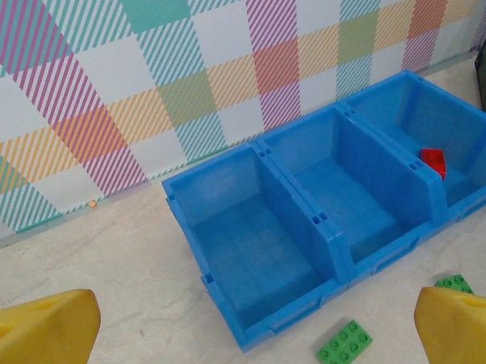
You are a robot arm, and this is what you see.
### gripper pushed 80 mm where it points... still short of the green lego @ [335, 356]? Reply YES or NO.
YES

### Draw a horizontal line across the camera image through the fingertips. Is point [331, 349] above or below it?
below

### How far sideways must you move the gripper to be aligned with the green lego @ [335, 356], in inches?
right 3.8

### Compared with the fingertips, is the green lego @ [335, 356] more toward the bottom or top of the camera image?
bottom

